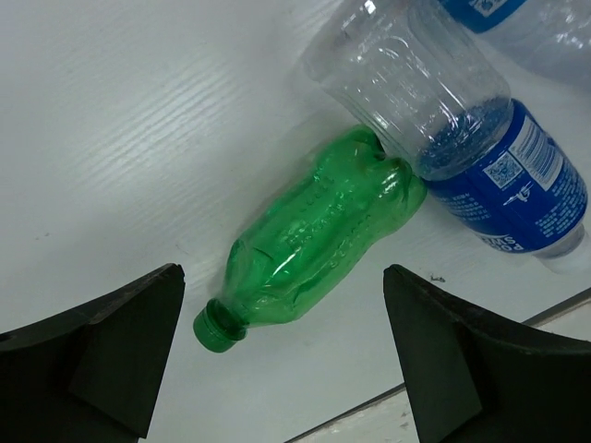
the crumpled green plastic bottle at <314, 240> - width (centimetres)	6.0
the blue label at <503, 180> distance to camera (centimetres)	17.5
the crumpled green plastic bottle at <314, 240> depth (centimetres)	20.0
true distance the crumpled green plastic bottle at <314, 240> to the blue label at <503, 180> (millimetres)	99
